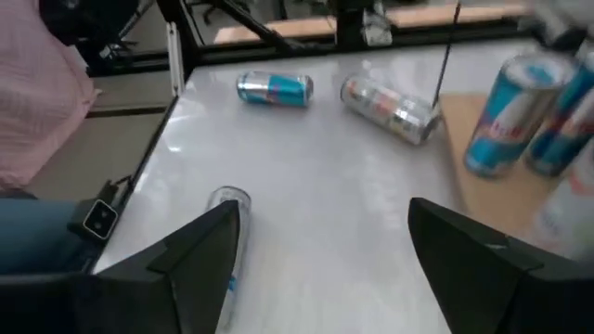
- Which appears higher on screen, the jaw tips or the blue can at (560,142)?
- The blue can at (560,142) is higher in the image.
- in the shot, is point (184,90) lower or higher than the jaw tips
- Point (184,90) is higher in the shot.
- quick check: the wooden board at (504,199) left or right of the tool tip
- Confirmed: right.
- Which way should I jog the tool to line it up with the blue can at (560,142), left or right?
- The blue can at (560,142)? right.
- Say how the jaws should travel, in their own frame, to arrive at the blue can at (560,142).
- In the gripper's own frame, the offset from the fingertips to the blue can at (560,142) is 0.264 metres to the right, 0.029 metres down and 0.201 metres forward.
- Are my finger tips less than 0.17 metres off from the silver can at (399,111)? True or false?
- False
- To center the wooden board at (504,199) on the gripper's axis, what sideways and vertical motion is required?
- Shift 0.222 metres to the right and 0.096 metres down.
